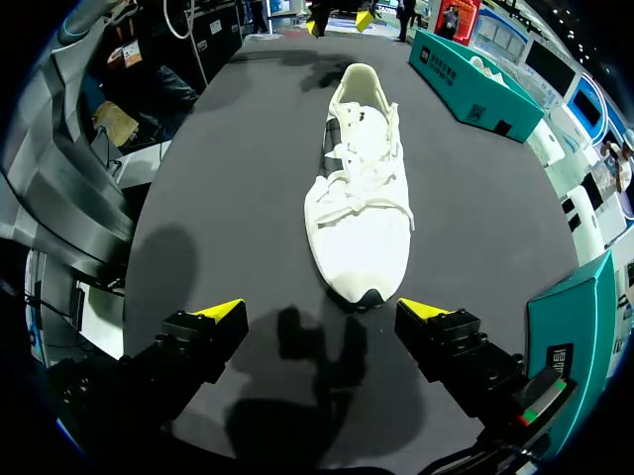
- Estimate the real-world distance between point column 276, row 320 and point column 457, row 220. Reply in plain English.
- They're about 266 mm apart.
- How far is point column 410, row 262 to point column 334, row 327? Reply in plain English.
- They're about 114 mm apart.
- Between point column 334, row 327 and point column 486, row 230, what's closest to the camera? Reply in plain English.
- It looks like point column 334, row 327 is nearer.
